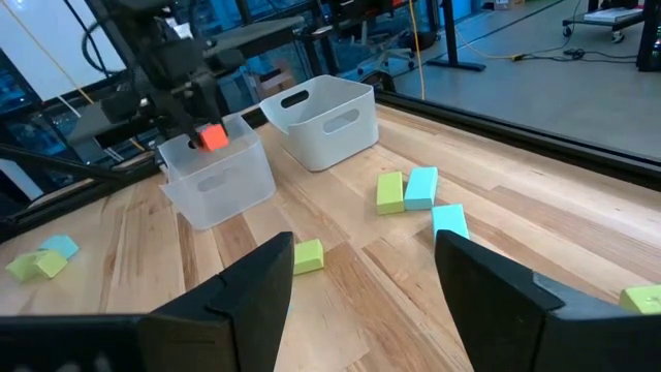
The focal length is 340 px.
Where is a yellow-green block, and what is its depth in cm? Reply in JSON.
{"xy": [390, 180], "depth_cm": 39.9}
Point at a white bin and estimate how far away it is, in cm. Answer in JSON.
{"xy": [221, 182], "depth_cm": 42.9}
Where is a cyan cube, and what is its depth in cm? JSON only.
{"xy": [423, 179], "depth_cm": 38.1}
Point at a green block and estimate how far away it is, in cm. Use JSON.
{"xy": [638, 298], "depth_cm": 21.8}
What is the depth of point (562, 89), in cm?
230.9
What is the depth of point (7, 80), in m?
2.44
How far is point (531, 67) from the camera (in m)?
2.77
